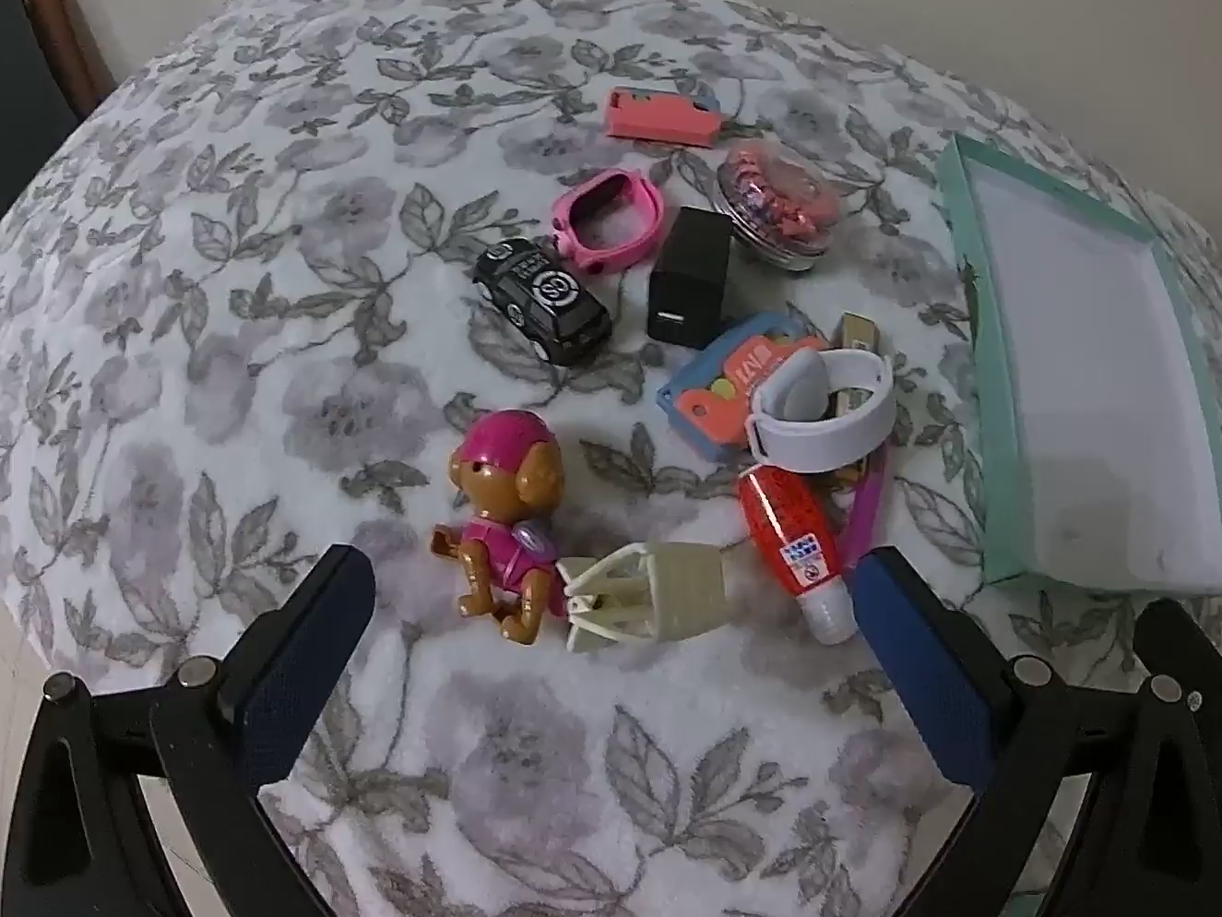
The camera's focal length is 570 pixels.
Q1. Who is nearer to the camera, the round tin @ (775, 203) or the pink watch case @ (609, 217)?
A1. round tin

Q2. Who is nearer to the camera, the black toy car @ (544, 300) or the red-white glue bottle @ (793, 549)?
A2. red-white glue bottle

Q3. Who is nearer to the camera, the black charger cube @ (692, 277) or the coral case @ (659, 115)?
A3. black charger cube

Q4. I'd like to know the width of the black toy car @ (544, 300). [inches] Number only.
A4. 1.4

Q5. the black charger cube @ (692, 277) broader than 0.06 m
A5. no

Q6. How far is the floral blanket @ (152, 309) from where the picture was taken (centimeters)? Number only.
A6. 25.6

